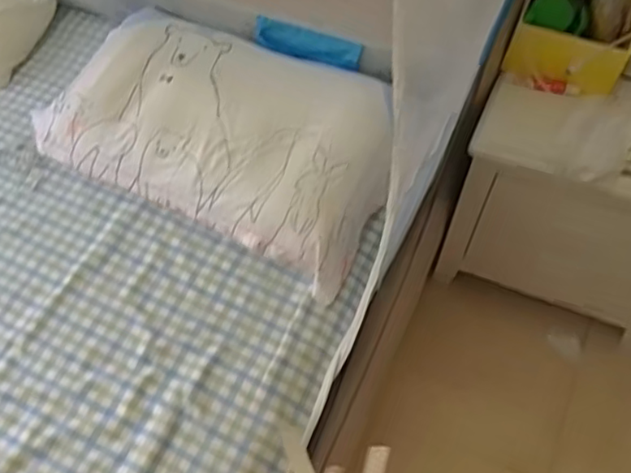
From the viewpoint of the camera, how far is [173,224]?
105.5cm

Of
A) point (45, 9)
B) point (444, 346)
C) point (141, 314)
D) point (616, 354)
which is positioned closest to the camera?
point (141, 314)

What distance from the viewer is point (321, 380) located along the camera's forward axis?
0.942 meters

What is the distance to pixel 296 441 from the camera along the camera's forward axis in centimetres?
90.2

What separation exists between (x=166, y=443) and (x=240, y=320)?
0.218 meters

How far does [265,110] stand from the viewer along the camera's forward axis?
1.049 m

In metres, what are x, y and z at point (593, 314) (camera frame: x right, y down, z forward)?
(0.614, 0.176, 1.465)

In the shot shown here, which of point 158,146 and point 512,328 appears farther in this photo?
point 512,328

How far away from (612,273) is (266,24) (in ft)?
3.073

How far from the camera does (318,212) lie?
96.9cm

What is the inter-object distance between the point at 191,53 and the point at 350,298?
52.5cm

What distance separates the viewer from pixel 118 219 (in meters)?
1.060

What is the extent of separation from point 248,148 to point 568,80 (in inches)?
22.24

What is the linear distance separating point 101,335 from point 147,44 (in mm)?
537

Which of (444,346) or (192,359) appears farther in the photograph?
(444,346)

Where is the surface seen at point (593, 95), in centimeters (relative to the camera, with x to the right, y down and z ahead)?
(47.9, -24.5, 115.6)

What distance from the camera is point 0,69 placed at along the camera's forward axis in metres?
1.217

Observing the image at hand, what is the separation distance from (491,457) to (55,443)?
38.64 inches

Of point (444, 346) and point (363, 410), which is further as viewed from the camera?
point (444, 346)

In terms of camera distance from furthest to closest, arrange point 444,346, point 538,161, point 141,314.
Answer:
point 444,346 → point 538,161 → point 141,314

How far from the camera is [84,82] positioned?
109.9 centimetres

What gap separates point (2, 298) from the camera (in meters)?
0.978

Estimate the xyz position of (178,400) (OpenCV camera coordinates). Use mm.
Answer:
(-202, 241, 892)
